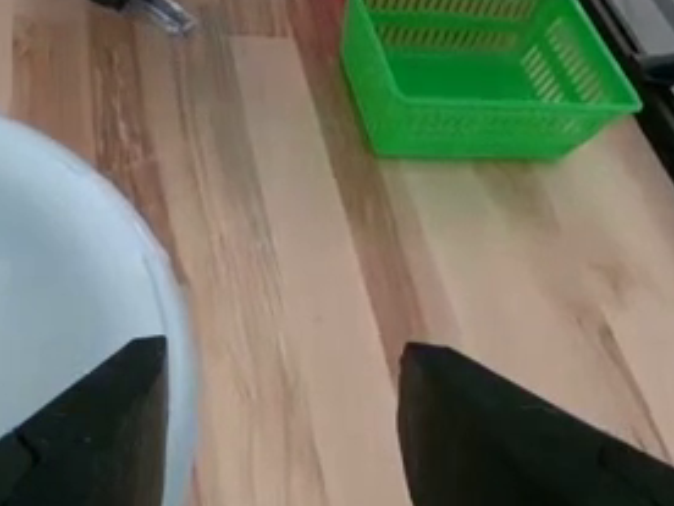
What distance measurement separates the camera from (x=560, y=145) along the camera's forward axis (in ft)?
1.592

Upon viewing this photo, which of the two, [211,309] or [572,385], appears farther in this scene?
[572,385]

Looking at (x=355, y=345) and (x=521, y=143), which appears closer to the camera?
(x=355, y=345)

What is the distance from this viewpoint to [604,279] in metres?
0.464

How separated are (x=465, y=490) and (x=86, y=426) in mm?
41

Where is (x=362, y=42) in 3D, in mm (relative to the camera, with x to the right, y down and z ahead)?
(13, -122, 464)

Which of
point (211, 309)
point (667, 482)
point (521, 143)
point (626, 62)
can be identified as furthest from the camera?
point (626, 62)

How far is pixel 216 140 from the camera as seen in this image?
43.6cm

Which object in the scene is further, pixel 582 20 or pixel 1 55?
pixel 582 20

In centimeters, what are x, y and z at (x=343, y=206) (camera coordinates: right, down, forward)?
(0.2, -2.5, 43.6)

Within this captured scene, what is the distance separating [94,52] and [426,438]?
0.405 meters

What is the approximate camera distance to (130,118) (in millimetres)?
425

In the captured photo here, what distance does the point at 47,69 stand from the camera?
1.402 ft

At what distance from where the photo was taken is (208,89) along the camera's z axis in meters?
0.458

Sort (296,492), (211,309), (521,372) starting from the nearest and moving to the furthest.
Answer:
(296,492) < (211,309) < (521,372)

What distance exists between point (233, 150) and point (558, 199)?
0.196 m

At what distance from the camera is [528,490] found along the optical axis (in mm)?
75

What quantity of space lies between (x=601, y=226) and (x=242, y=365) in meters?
0.243

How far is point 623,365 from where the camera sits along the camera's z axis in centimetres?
43.2

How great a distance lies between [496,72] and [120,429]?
20.13 inches

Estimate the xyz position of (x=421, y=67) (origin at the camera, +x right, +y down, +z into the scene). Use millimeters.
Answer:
(53, -122, 532)

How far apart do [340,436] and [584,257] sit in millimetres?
193

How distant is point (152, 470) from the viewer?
8.9 centimetres
